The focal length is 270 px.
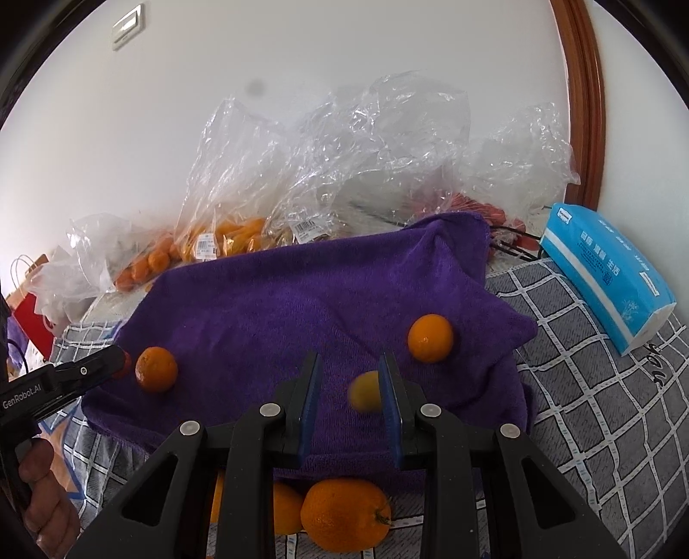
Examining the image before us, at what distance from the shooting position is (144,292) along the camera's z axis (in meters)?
0.320

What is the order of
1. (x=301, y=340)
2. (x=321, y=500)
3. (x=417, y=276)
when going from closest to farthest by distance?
(x=321, y=500), (x=301, y=340), (x=417, y=276)

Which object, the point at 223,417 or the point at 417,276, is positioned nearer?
the point at 223,417

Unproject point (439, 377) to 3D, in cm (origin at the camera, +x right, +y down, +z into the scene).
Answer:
(5.9, 5.6, 16.3)

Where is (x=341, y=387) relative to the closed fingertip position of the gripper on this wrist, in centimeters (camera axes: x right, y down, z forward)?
(-0.7, 2.7, 4.1)

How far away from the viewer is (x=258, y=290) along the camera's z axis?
0.876ft

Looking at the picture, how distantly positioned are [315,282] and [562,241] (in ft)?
0.839

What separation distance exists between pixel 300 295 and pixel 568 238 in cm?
26.9

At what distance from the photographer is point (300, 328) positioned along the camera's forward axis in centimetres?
21.7

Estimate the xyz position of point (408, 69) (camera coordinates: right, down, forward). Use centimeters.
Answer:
(8.4, -32.1, 27.3)

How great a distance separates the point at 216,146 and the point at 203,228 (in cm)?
12.2

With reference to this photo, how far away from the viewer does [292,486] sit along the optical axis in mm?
110

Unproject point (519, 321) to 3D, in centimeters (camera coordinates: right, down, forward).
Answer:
(10.3, 1.7, 13.7)

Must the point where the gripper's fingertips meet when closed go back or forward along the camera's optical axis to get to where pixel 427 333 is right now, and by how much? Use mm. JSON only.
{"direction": "forward", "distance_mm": 35}

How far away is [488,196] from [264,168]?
29.9cm

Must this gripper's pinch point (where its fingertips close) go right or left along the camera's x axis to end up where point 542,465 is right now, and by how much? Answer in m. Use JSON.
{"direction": "right", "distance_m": 0.050}

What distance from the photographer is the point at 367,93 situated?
0.153 m

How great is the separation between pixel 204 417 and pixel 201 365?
0.175 ft

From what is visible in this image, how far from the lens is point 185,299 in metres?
0.262

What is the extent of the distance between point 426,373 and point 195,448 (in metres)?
0.147

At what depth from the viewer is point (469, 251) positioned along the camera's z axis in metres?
0.241

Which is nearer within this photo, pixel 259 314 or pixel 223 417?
pixel 223 417

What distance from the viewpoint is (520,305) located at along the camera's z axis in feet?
0.650

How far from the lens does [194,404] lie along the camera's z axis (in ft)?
0.552

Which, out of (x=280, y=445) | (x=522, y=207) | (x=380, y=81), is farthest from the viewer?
(x=522, y=207)

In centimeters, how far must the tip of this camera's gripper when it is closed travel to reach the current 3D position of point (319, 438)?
5.7
